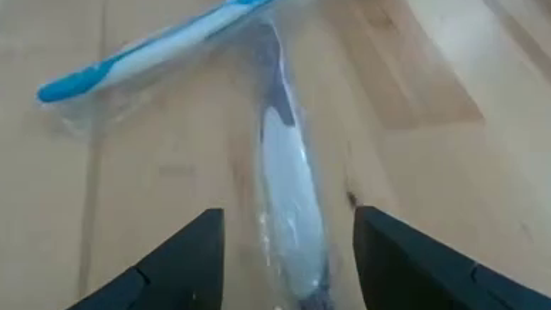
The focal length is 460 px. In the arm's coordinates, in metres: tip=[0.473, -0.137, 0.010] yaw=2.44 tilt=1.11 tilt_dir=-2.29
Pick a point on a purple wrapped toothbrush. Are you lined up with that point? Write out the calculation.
Purple wrapped toothbrush: at (286, 199)
Going straight down, the gripper lands at: (289, 259)
Error right in the picture ≈ 0.000 m
Error up in the picture ≈ 0.018 m
Picture right, in the arm's axes = (cos(yaw), sin(yaw)) = (cos(2.44), sin(2.44)) = (-0.764, 0.645)
Picture up, in the arm's axes = (-sin(yaw), cos(yaw)) = (-0.645, -0.764)
Move = error right * picture right + error up * picture up = 0.000 * (-0.764, 0.645) + 0.018 * (-0.645, -0.764) = (-0.012, -0.014) m
New position = tip + move = (0.473, -0.137) + (-0.012, -0.014) = (0.461, -0.151) m
Distance to move = sqrt((-0.012)^2 + (-0.014)^2) = 0.018 m
Lined up (within 0.02 m)? 0.018 < 0.02, so yes
